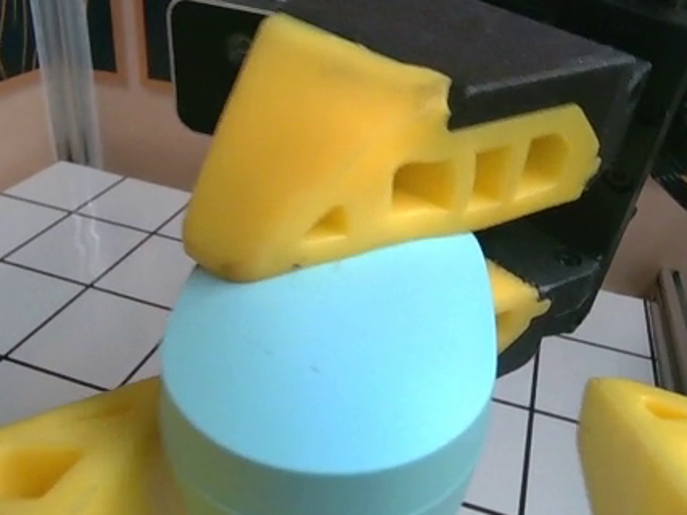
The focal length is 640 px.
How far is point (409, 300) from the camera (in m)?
0.08
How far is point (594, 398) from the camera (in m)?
0.09
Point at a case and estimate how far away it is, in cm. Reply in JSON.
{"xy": [335, 367], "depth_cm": 6.9}
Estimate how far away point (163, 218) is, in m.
0.69
